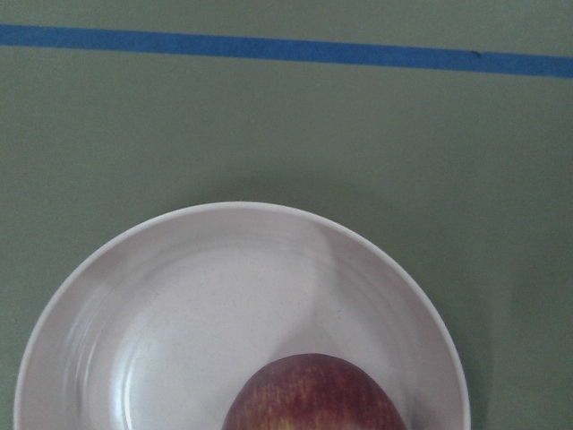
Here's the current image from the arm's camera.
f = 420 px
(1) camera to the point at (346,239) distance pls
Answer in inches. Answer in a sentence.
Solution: The point at (346,239) appears at a camera distance of 7.1 inches.
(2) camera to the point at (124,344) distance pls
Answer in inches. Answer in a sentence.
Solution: The point at (124,344) appears at a camera distance of 7.9 inches.
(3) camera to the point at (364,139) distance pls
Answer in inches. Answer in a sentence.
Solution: The point at (364,139) appears at a camera distance of 7.9 inches.
